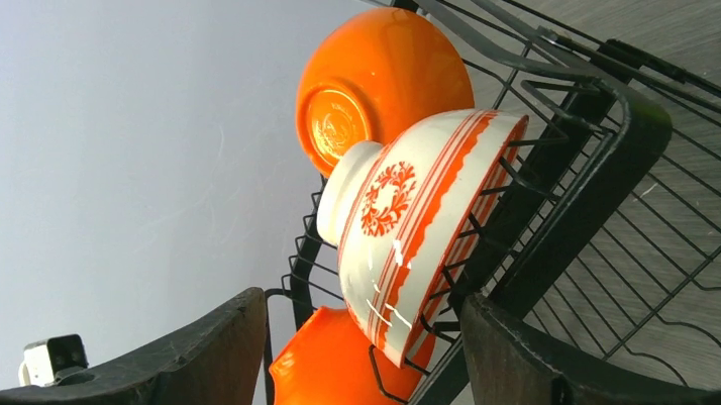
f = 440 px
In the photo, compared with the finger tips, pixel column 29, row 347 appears lower.
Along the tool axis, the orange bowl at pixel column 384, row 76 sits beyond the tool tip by 4.9 inches.
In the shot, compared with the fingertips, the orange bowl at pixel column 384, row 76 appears higher.
